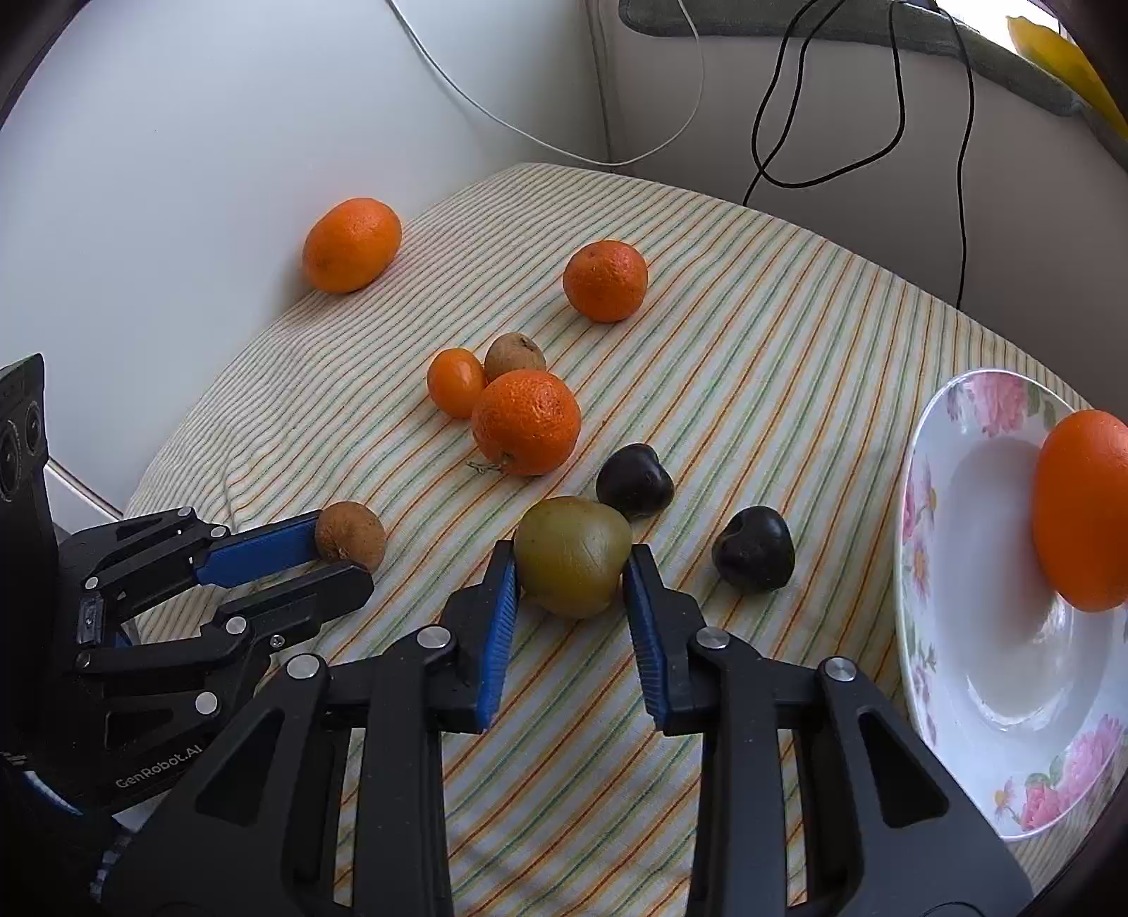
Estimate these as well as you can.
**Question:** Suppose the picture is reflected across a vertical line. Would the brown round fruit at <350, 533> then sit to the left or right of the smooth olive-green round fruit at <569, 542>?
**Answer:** Right

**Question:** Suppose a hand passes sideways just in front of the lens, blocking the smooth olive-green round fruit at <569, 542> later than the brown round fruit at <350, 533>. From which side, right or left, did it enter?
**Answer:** Left

